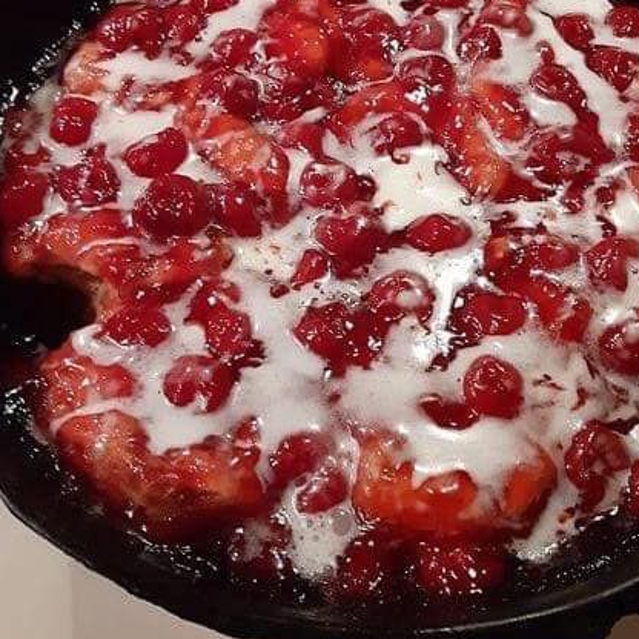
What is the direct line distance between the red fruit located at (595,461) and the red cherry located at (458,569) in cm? 5 cm
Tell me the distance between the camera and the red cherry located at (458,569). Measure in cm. 40 cm
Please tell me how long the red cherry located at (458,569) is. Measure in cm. 2 cm
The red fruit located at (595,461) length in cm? 2 cm
